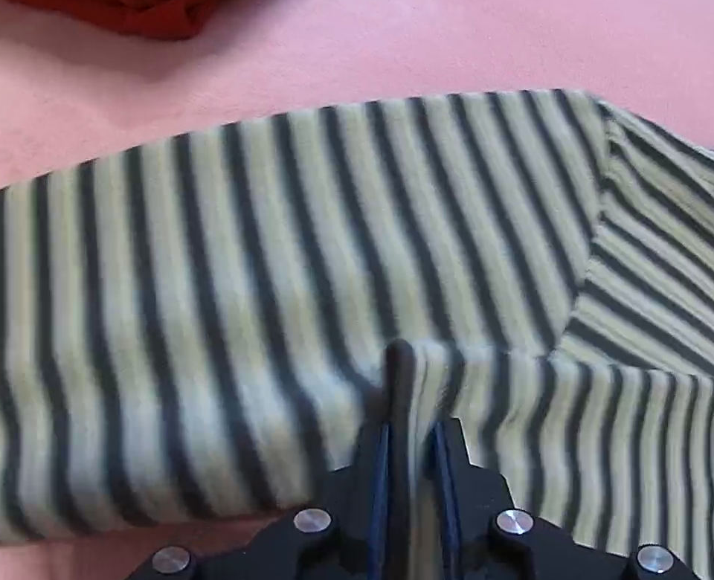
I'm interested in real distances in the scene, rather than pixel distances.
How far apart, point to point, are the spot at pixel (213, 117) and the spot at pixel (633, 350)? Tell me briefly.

About 196 millimeters apart.

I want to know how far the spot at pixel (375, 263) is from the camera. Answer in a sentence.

It's 155 millimeters away.

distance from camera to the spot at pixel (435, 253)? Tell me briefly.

Roughly 160 millimeters from the viewpoint.

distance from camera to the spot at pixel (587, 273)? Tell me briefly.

Depth: 171 millimeters.

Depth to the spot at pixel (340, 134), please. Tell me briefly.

Looks like 171 millimeters.

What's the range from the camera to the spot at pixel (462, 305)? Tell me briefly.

Close to 155 millimeters.

